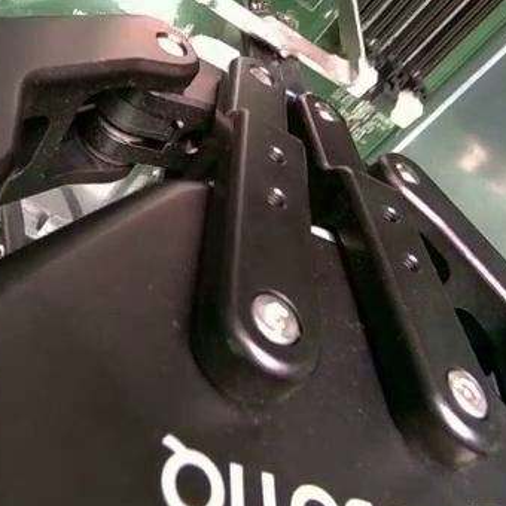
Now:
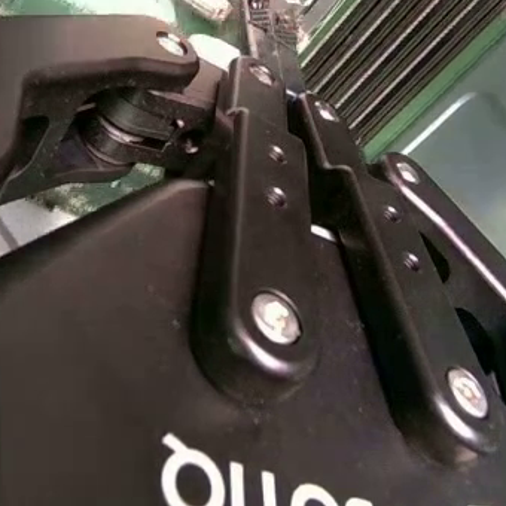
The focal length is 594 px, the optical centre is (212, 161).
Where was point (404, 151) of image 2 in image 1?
[466, 83]
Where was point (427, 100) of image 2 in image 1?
[493, 27]
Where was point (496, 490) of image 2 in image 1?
on the gripper
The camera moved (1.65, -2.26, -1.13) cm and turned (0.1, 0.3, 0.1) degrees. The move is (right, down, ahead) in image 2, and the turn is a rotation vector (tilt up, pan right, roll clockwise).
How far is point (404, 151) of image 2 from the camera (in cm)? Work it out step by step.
Match in image 1: (466, 83)
Lens distortion: small
Without the rotation = (466, 83) rotated by (-0.1, -0.3, -0.1) degrees = (462, 84)
Parallax in y = 84 − 151 = -67 px
Pixels from centre = 84 − 161 = -77 px
Depth = (focal length × move down − pixels from centre × move ahead) / parallax = (594 × (-2.26) − (-77) × (-1.13)) / (-67) = (-1342.44 − 87.01) / (-67) = -1429.45 / (-67) = 21.3 cm
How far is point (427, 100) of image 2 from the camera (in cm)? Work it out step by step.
Match in image 1: (493, 27)
Lens distortion: small
Without the rotation = (493, 27) rotated by (-0.1, -0.3, -0.1) degrees = (489, 28)
Parallax in y = 28 − 100 = -72 px
Pixels from centre = 28 − 161 = -133 px
Depth = (focal length × move down − pixels from centre × move ahead) / parallax = (594 × (-2.26) − (-133) × (-1.13)) / (-72) = (-1342.44 − 150.29) / (-72) = -1492.73 / (-72) = 20.7 cm
